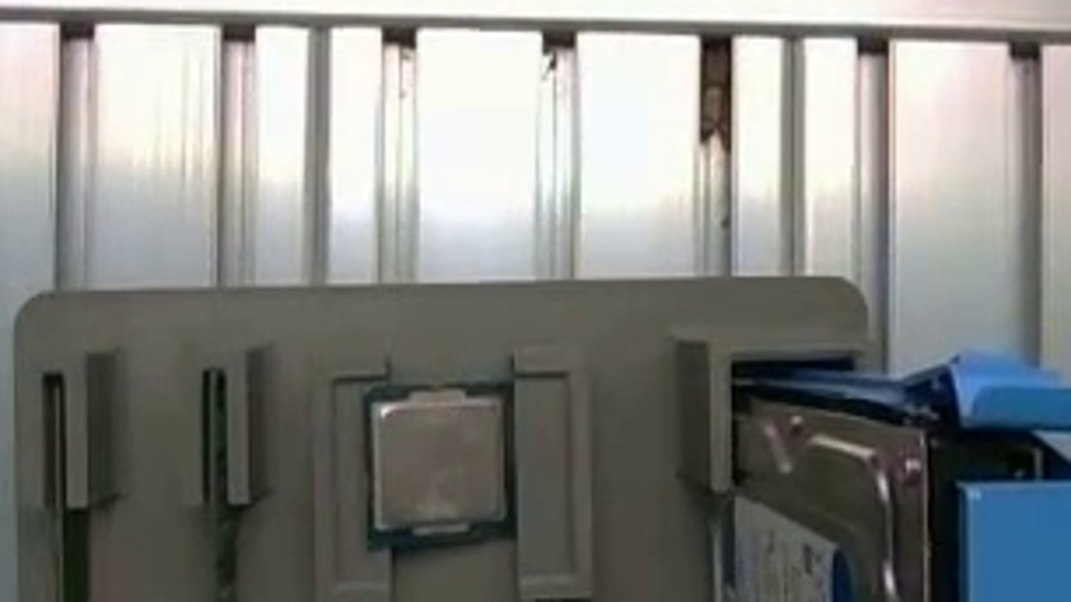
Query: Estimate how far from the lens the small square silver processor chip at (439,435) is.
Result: Maybe 0.328 m.
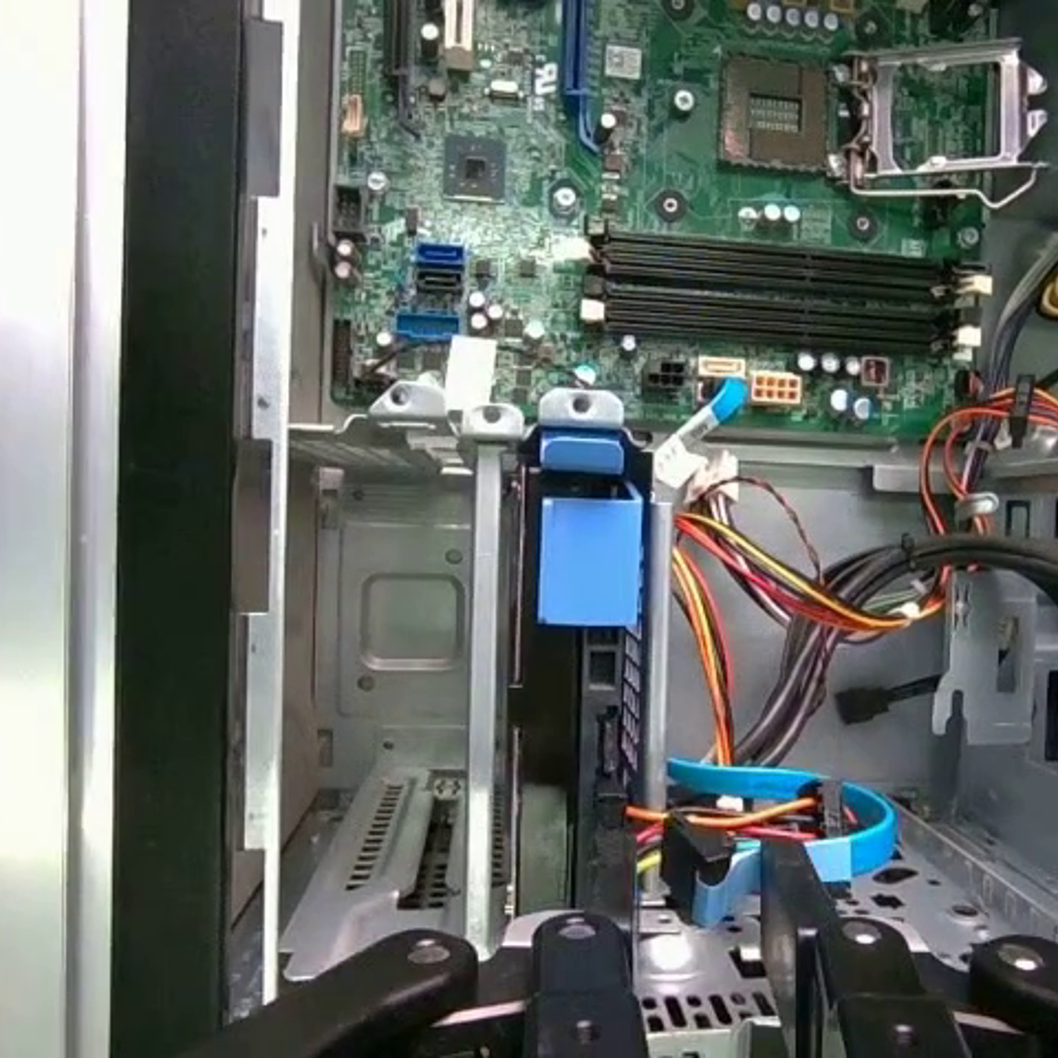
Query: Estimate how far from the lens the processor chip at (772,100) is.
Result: Maybe 0.333 m.
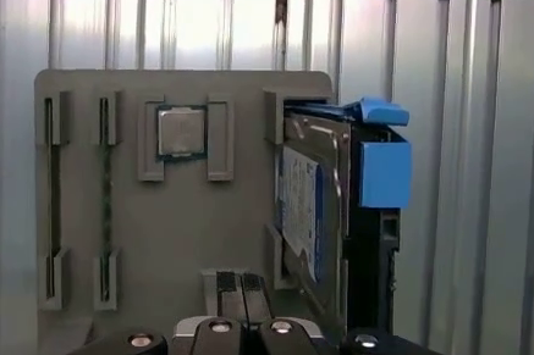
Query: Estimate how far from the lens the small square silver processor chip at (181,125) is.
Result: Maybe 0.330 m.
